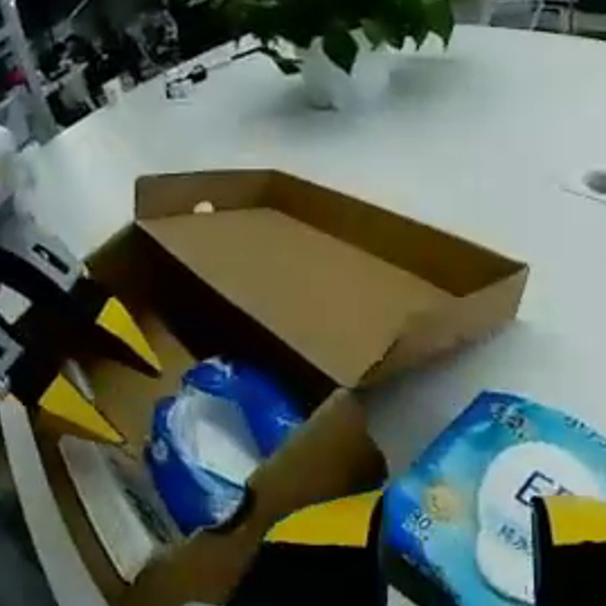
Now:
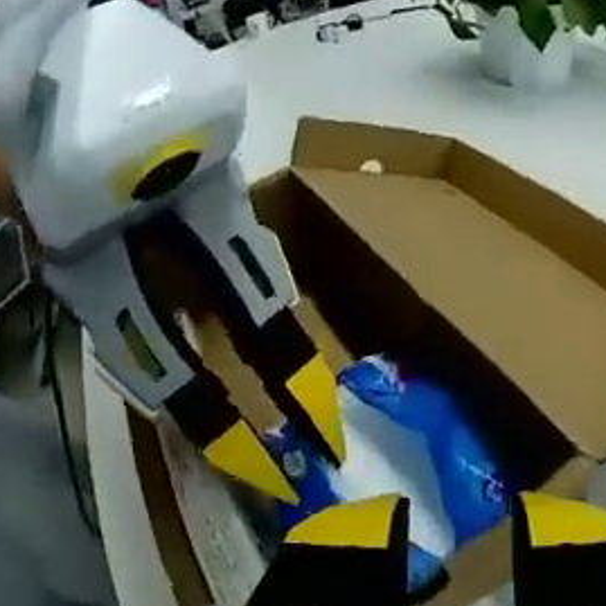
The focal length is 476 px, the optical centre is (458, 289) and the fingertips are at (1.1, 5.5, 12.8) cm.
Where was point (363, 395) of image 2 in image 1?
[203, 386]
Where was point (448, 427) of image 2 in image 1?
[266, 397]
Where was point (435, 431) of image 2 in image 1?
[256, 402]
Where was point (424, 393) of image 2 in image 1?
[250, 377]
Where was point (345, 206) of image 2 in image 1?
[178, 244]
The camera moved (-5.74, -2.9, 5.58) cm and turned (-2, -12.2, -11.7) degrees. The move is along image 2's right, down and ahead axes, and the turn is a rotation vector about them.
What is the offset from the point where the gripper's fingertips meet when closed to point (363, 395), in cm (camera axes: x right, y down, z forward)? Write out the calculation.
In image 1: (203, 386)
Lens distortion: large, but it has little effect on this depth
Corrected for the turn = (203, 386) rotated by (2, 12.2, 11.7) degrees = (311, 322)
Shift in y = 322 - 395 = -73 px
Pixels from centre = 322 - 289 = 33 px
Depth = (focal length * move down - pixels from centre * move ahead) / shift = (476 * (-2.9) - 33 * 5.58) / (-73) = (-1380.4 - 184.14) / (-73) = -1564.54 / (-73) = 21.4 cm
Right of the camera ~ -4.4 cm
Down from the camera ~ 4.9 cm
Offset = (right, down, depth) - fingertips = (-4.4, 4.9, 21.4) - (1.1, 5.5, 12.8) = (-5.5, -0.6, 8.6) cm
Would closing now pinch that exact spot? no
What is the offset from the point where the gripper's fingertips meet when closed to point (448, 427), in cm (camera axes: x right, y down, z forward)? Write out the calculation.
In image 1: (266, 397)
Lens distortion: too large to triangulate
Depth by eye ~ 20.5 cm
Right of the camera ~ -0.4 cm
Down from the camera ~ 6.1 cm
Offset = (right, down, depth) - fingertips = (-0.4, 6.1, 20.5) - (1.1, 5.5, 12.8) = (-1.5, 0.6, 7.7) cm
Would closing now pinch that exact spot? no
